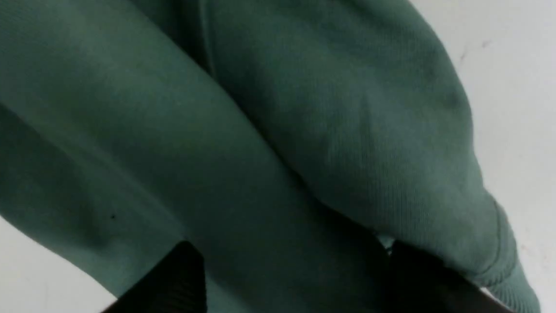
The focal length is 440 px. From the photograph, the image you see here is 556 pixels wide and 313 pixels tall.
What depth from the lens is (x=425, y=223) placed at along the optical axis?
98 millimetres

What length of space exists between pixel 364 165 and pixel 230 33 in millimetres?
46

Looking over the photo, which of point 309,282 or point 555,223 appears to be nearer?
point 309,282

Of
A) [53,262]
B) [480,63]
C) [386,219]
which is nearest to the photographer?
[386,219]

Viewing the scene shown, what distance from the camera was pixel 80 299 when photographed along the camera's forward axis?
18.5 cm

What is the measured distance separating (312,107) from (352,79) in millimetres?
12

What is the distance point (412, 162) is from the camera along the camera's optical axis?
0.101m

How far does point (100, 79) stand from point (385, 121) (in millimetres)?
66

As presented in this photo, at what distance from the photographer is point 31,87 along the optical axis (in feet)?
0.332

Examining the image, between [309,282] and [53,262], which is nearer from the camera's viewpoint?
[309,282]

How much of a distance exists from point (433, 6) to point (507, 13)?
0.019m

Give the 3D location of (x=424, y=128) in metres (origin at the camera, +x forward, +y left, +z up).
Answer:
(0.109, -0.036, 0.007)

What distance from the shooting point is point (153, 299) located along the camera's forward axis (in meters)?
0.085

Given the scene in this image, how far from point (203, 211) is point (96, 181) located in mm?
46

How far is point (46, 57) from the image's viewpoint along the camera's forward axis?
9.8 centimetres

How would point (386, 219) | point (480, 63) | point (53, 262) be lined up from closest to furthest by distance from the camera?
point (386, 219) → point (480, 63) → point (53, 262)

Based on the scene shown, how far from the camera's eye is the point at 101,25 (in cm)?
10.1

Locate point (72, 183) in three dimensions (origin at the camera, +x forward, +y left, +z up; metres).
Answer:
(0.137, 0.064, -0.008)

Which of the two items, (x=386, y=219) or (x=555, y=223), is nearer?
(x=386, y=219)

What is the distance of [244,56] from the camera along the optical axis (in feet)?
0.361

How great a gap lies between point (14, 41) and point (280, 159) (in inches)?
2.59

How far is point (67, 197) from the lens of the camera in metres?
0.139

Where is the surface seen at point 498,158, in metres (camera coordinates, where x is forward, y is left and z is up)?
(0.134, -0.067, -0.001)
